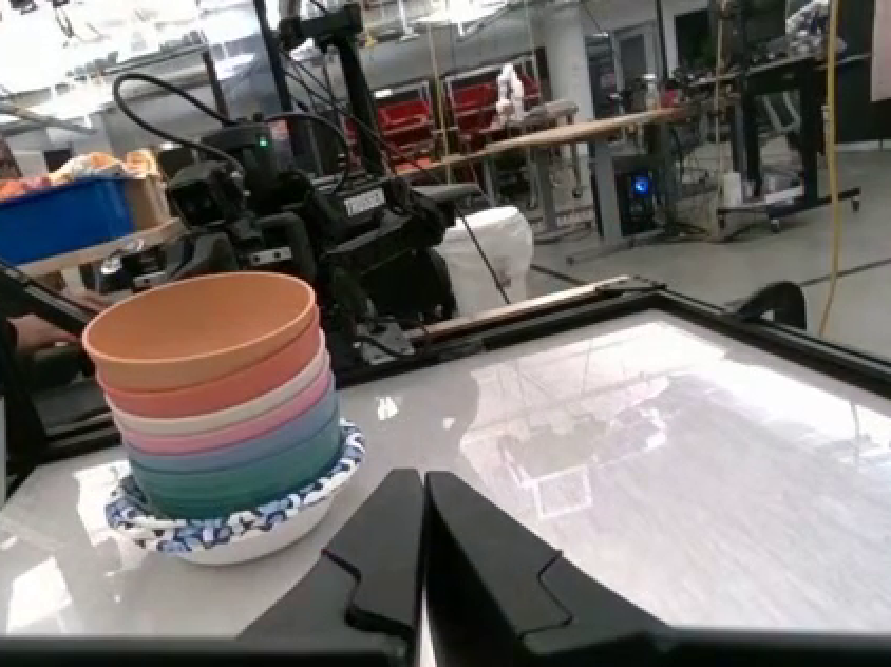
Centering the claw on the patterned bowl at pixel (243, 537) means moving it 7.9 cm to the left and 19.4 cm down.
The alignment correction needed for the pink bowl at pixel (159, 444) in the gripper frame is 12.9 cm to the left and 13.0 cm down.
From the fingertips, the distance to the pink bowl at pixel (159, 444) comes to 34.5 cm.
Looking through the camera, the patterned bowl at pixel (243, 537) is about 44.5 cm away.
